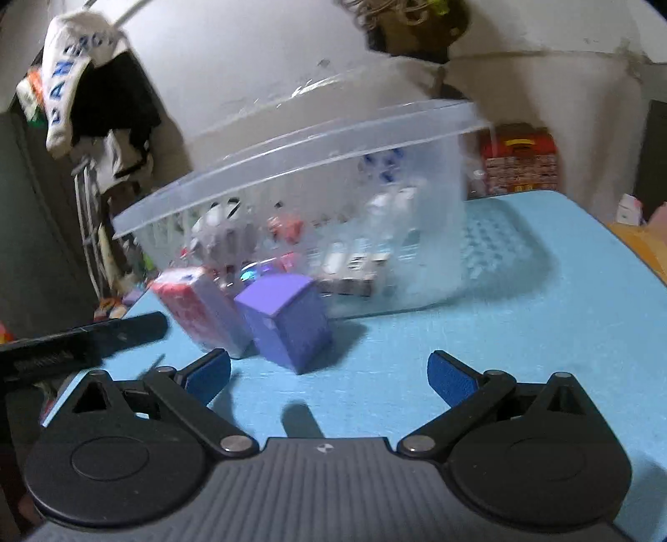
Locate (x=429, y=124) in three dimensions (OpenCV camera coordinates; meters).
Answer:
(0.048, -0.076, 0.135)

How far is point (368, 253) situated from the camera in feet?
0.64

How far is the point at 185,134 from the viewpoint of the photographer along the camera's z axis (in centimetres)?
102.0

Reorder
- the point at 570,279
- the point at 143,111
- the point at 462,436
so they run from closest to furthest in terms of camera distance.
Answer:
the point at 462,436, the point at 570,279, the point at 143,111

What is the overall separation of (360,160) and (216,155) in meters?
1.07

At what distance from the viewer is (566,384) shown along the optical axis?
2.71 inches

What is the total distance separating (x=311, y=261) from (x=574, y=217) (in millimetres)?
272

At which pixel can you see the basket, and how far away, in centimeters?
[317, 137], 14.8 centimeters

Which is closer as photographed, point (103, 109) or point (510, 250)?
point (510, 250)

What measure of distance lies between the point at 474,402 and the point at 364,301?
0.15 metres

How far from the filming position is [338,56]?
78.2 cm

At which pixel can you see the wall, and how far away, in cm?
(201, 69), 86.4 cm

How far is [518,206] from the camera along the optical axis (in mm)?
296

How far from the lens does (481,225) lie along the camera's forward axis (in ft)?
0.93

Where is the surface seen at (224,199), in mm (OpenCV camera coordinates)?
(-67, -49, 181)

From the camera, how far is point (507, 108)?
74.6 centimetres

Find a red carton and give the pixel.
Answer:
(521, 158)

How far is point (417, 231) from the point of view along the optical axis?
0.598 feet

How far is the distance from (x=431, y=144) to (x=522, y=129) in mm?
920

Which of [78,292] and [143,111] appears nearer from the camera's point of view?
[143,111]
